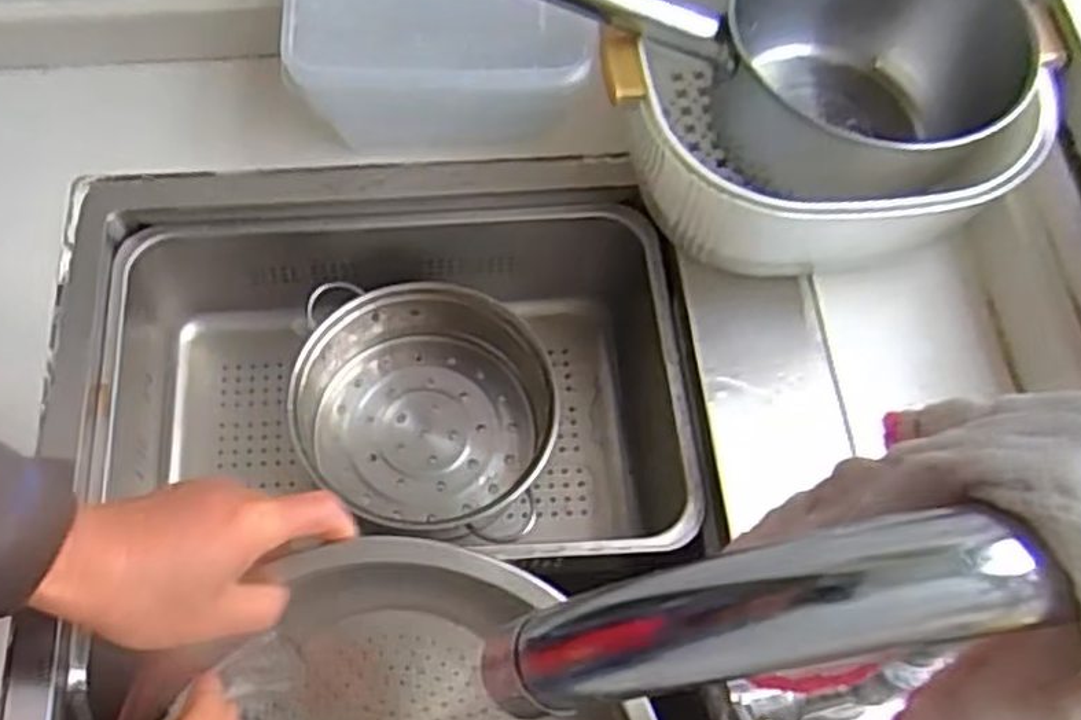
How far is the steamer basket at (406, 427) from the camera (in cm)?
62.3
